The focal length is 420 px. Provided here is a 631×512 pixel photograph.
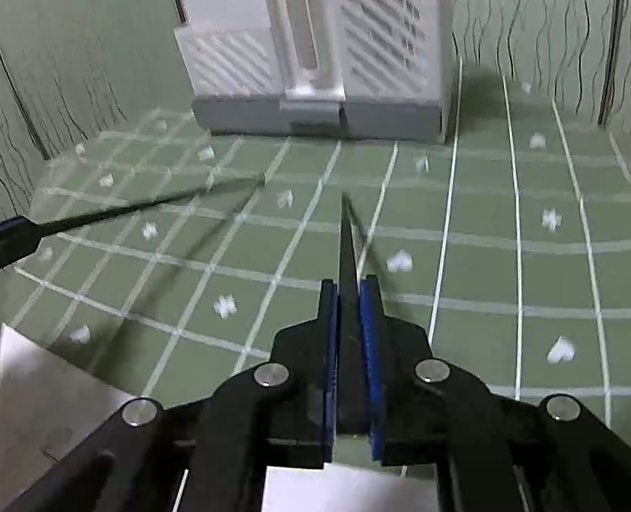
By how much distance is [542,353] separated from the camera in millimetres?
194

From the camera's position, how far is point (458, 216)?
27.0 centimetres

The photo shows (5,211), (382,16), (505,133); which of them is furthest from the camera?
(5,211)

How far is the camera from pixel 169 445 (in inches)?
2.86

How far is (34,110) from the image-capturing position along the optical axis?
2.129 ft

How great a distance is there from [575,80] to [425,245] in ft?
1.574

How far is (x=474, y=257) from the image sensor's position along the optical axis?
246 millimetres

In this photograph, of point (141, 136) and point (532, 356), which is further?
point (141, 136)

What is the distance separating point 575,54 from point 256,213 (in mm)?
525

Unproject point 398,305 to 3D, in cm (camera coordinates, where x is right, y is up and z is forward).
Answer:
(4.6, -2.8, 23.4)

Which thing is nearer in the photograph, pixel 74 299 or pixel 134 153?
pixel 74 299

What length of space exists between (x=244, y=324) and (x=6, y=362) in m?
0.192

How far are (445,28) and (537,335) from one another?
226 millimetres

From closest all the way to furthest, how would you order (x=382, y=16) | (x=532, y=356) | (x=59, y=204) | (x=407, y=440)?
(x=407, y=440) → (x=532, y=356) → (x=382, y=16) → (x=59, y=204)

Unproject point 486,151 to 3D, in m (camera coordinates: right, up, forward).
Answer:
(0.138, 0.082, 0.314)

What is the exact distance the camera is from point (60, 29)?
24.51 inches

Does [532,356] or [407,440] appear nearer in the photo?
[407,440]

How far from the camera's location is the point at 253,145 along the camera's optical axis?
371 millimetres

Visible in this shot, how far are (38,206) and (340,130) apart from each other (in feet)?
1.054

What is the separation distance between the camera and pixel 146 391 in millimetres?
222

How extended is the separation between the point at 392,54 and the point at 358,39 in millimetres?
28

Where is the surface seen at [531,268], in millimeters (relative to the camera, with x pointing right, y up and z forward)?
(129, -11, 231)

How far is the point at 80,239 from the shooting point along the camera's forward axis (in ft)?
1.068
